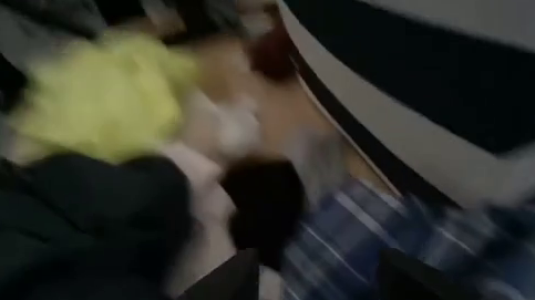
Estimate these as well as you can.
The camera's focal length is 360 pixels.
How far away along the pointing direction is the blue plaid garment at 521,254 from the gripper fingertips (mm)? Approximately 68 mm.
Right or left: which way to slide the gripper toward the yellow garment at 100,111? Left.
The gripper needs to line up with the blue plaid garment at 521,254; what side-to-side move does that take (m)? Right by 0.11 m.
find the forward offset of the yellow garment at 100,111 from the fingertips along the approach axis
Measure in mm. Approximately 350 mm.
